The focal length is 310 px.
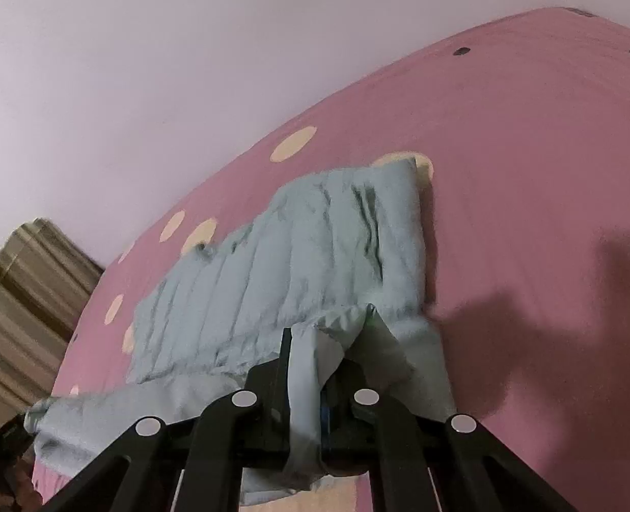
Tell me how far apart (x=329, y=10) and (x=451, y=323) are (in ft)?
2.231

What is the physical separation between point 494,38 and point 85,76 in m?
0.985

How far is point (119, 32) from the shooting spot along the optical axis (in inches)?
20.87

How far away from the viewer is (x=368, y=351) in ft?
0.402

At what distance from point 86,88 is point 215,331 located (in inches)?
33.64

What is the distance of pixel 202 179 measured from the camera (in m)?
0.855

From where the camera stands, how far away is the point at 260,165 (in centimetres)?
55.5

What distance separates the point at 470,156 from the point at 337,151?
19.7cm

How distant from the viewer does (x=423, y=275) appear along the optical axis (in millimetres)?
198

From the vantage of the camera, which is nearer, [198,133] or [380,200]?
[380,200]

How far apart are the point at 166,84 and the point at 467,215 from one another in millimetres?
774

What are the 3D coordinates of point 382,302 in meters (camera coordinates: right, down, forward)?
(0.044, 0.030, 0.200)

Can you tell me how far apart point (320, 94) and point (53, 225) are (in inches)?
47.16

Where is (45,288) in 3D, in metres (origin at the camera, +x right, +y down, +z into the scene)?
(-1.055, 0.123, 0.889)

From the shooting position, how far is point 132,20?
515 millimetres

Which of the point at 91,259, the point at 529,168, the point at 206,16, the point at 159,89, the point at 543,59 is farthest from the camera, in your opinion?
the point at 91,259

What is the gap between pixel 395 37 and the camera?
564 mm

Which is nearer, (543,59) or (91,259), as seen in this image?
(543,59)

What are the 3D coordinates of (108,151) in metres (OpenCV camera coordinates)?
(-0.631, -0.326, 0.777)

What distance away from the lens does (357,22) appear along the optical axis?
54.7 centimetres

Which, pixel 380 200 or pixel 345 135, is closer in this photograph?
pixel 380 200

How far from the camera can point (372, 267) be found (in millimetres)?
225

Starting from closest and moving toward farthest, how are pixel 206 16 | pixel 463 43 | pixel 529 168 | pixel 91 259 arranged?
pixel 529 168 → pixel 463 43 → pixel 206 16 → pixel 91 259
